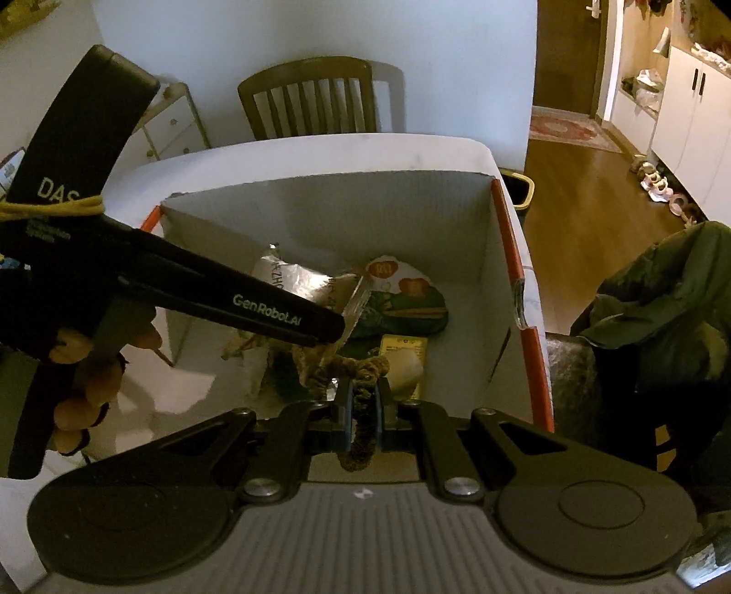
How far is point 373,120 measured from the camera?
0.994 m

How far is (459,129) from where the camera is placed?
109.4cm

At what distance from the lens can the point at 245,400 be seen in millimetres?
248

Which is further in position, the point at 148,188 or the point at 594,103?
the point at 594,103

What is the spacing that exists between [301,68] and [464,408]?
1098 mm

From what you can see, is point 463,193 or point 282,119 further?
point 282,119

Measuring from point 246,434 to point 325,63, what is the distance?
43.98 inches

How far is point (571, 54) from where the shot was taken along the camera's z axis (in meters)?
1.715

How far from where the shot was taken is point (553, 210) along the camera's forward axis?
4.816ft

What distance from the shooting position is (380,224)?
254mm

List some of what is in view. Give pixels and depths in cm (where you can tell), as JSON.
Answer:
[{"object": "brown braided cord", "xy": [366, 366]}, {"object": "small yellow pack", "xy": [405, 342]}, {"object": "dark green jacket", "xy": [649, 297], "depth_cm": 42.5}, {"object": "box", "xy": [366, 210], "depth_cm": 24.6}]

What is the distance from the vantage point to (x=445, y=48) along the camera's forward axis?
2.805 feet

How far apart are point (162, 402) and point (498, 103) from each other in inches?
49.48

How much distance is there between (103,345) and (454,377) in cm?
21.9

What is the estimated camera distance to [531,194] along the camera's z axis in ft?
3.575

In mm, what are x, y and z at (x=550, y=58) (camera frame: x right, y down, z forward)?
(1431, -1876, 1791)

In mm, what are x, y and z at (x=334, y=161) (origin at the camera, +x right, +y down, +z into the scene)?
(-39, -202, 451)

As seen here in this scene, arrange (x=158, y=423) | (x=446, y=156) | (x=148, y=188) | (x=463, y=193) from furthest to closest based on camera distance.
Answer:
(x=148, y=188)
(x=446, y=156)
(x=158, y=423)
(x=463, y=193)
